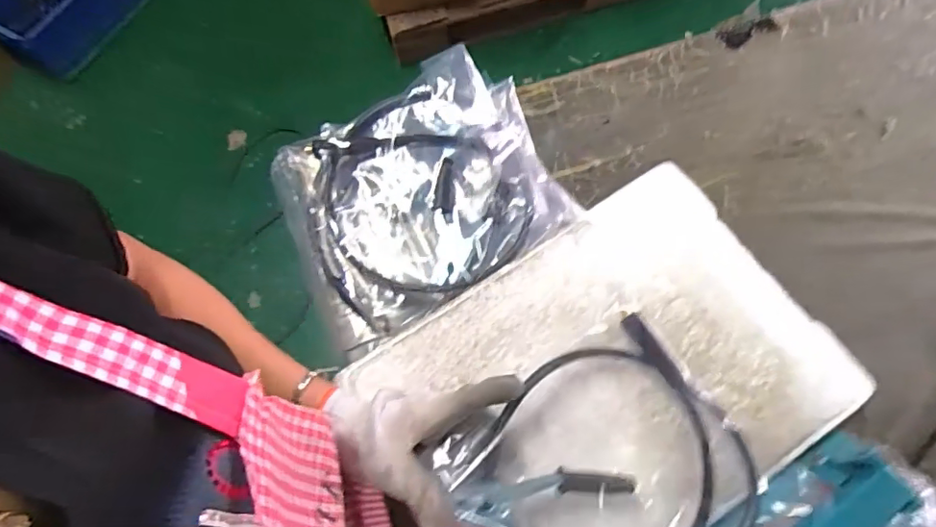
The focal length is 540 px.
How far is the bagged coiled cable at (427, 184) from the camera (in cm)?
59.1
